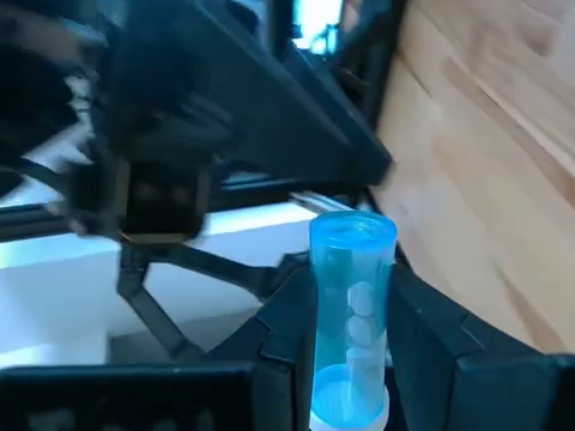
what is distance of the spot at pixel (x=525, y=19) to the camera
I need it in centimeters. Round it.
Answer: Around 24 centimeters.
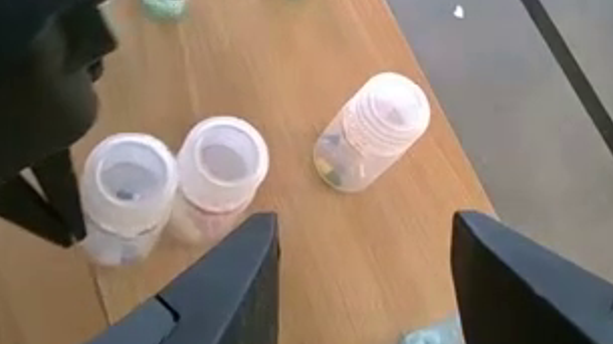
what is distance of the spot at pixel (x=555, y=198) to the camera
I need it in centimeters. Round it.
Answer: Around 169 centimeters.
